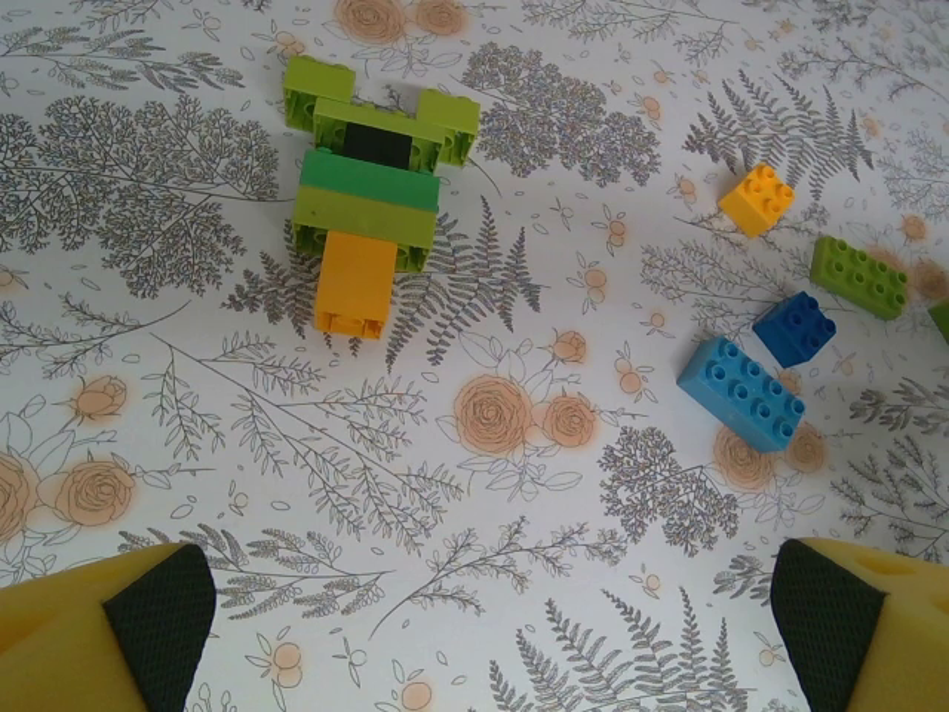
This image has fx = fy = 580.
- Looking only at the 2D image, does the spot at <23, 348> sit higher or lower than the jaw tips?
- higher
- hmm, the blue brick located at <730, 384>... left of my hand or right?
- right
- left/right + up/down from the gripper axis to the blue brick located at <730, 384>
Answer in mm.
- 131 mm to the right, 75 mm down
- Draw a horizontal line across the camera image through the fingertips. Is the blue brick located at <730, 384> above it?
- yes
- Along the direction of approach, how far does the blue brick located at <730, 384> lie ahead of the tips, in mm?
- 200 mm
